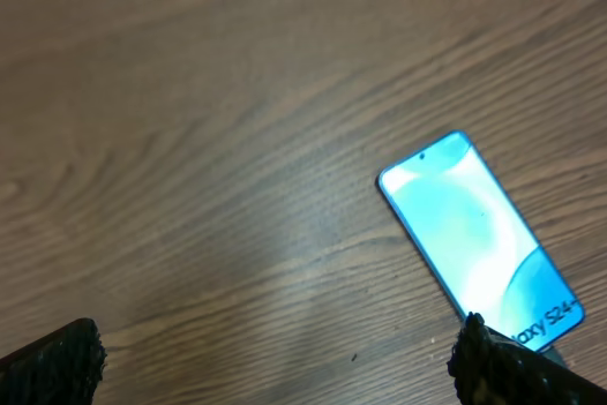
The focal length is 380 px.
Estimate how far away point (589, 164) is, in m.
0.28
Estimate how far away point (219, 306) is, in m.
0.25
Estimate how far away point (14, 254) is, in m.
0.25
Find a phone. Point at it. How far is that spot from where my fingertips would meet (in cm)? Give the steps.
Where the fingertips would meet: pixel (280, 341), depth ~ 9.5 cm
Phone: pixel (497, 275), depth ~ 25.4 cm
Forward = object depth - fingertip depth = 25.4 - 9.5 = 15.9 cm
Right of the fingertips ~ 14.6 cm
Down from the fingertips ~ 1.1 cm
Straight-line distance = sqrt(forward**2 + right**2 + down**2) = sqrt(15.9**2 + 14.6**2 + 1.1**2) = 21.6 cm
